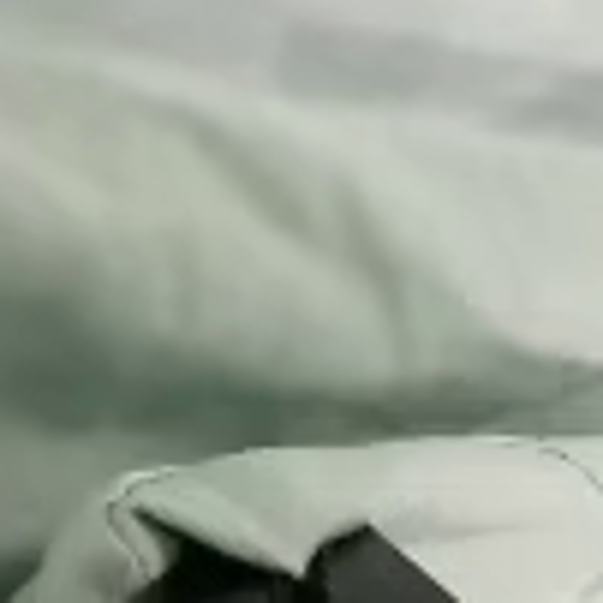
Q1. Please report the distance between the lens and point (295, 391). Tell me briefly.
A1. In camera coordinates, point (295, 391) has a depth of 28.0cm.

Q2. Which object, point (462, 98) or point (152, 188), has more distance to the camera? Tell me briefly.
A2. Between point (152, 188) and point (462, 98), the one that lies farther from the camera is point (462, 98).

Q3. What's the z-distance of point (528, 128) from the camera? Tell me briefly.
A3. The distance from the camera to point (528, 128) is 30.1cm.

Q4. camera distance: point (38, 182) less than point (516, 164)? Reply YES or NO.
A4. YES

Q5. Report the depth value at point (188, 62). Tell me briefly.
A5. Relative to the camera, point (188, 62) sits at a depth of 23.1cm.

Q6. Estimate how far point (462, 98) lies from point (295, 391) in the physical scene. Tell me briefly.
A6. Point (295, 391) and point (462, 98) are 6.6cm apart.

